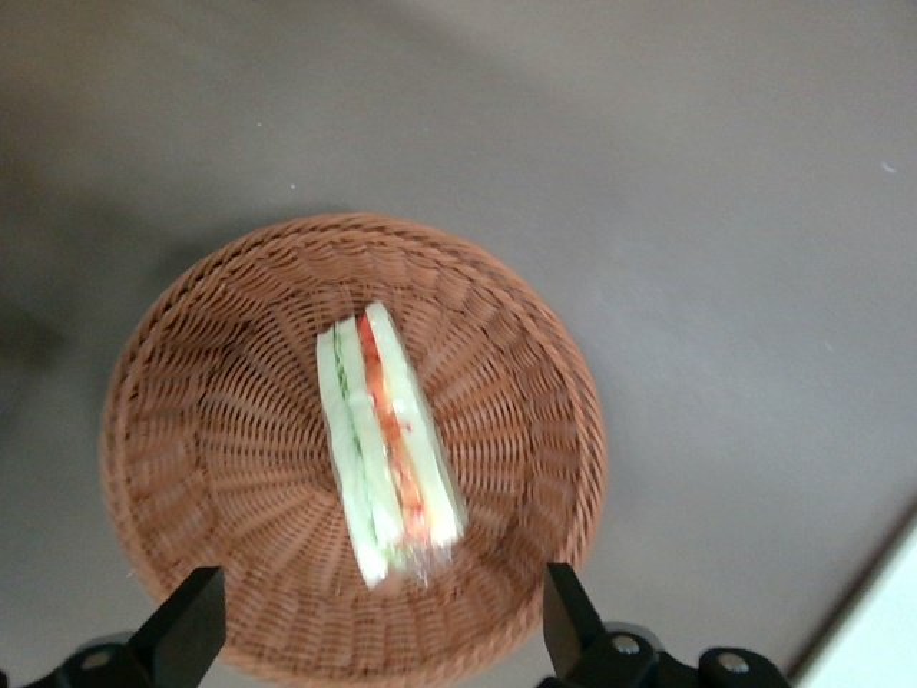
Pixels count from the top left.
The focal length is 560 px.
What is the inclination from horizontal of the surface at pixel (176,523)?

Roughly 54 deg.

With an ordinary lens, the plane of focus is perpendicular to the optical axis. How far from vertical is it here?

Roughly 83 deg.

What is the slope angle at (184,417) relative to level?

Roughly 57 deg.

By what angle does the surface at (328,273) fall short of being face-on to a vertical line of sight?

Roughly 61 deg.

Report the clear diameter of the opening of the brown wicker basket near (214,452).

Roughly 268 mm.

